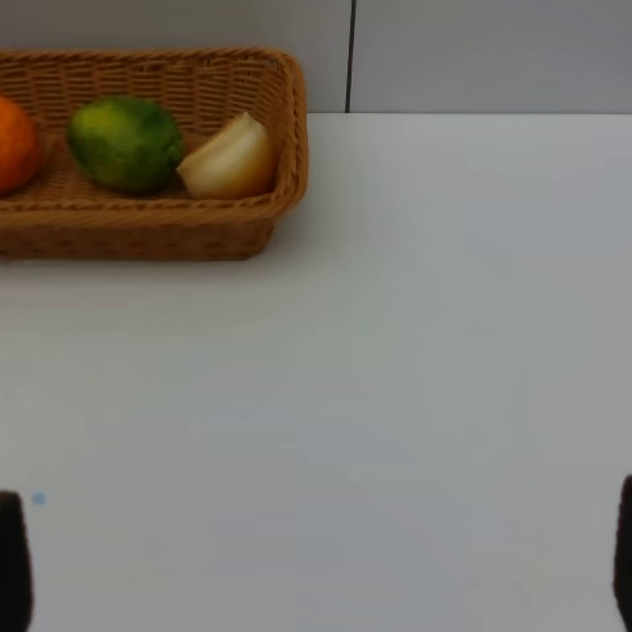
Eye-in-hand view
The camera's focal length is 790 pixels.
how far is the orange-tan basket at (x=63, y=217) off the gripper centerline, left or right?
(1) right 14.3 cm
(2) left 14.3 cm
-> 2
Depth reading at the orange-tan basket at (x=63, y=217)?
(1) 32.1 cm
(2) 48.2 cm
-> 2
